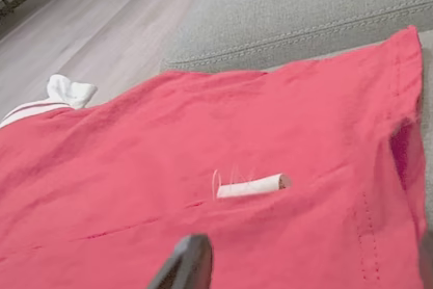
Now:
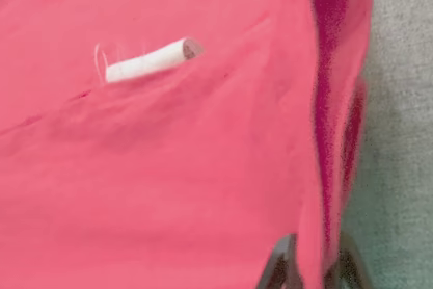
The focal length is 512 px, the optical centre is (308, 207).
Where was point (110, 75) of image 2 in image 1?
[221, 192]
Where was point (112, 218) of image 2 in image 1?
out of view
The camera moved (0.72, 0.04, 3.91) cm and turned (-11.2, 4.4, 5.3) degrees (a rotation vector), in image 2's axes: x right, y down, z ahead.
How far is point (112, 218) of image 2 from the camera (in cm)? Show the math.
Match in image 1: out of view, so can't triangulate
Depth ≈ 13.1 cm
